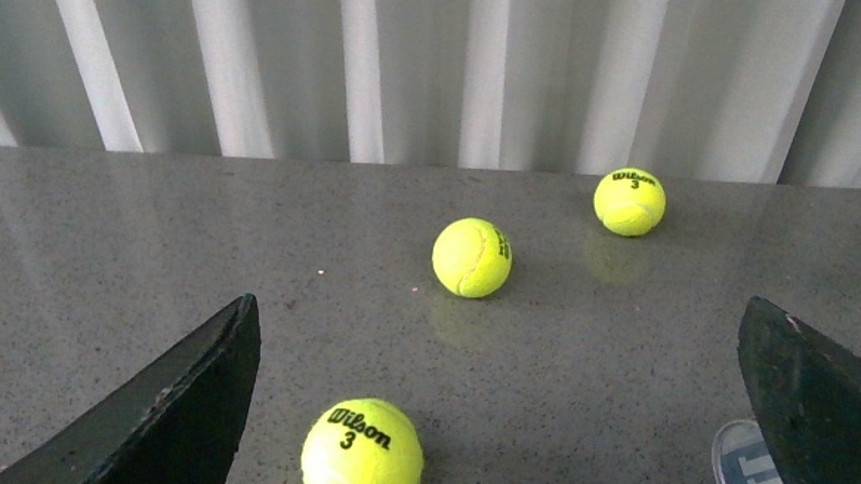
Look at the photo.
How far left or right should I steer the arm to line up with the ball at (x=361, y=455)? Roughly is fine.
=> Left: 5 centimetres.
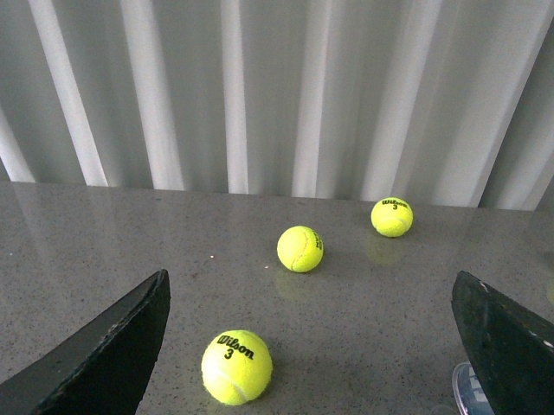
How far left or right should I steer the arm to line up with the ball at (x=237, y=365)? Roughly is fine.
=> Left: 4 centimetres.
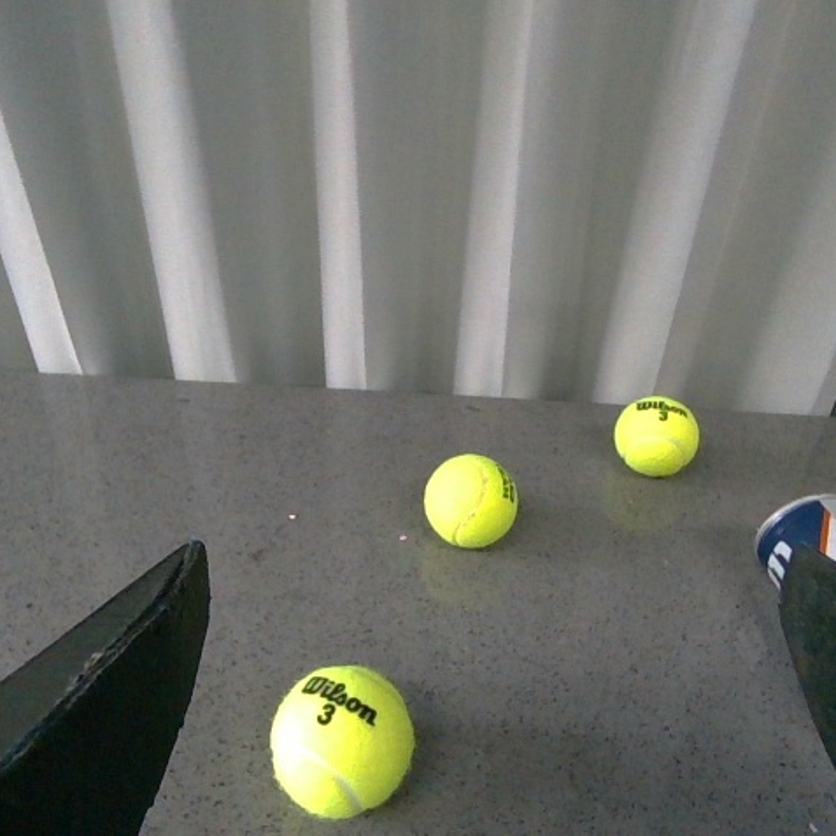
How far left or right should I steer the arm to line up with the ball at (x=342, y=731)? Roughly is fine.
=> Left: 5 centimetres.
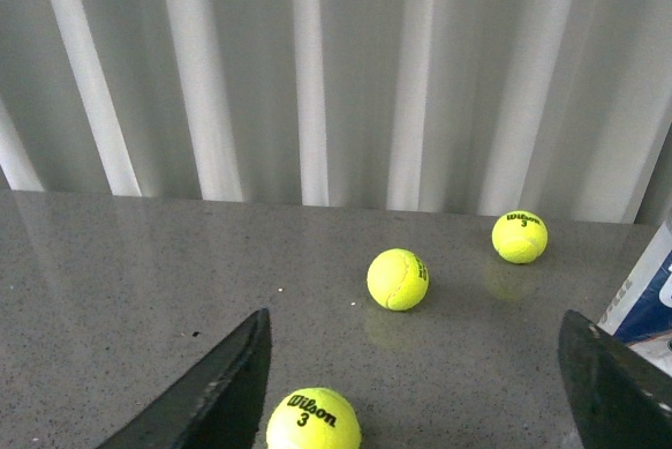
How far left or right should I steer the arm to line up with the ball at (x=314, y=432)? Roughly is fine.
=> Left: 5 centimetres.
